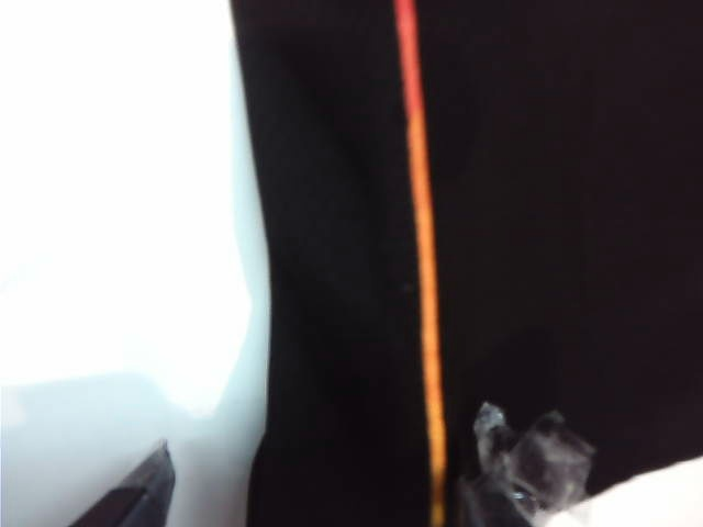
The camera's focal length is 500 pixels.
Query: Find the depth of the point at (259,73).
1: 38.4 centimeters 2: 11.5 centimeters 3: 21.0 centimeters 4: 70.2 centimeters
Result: 2
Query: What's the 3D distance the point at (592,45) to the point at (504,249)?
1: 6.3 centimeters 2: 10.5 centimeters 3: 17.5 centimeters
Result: 1
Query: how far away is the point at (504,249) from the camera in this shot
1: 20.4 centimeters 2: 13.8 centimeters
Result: 2
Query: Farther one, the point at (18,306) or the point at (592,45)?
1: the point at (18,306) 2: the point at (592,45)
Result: 2
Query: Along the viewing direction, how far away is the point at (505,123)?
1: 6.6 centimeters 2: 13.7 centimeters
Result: 2
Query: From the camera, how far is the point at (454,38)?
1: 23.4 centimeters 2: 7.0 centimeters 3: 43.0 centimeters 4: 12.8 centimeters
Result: 4
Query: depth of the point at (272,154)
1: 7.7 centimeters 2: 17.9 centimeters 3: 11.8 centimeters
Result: 3
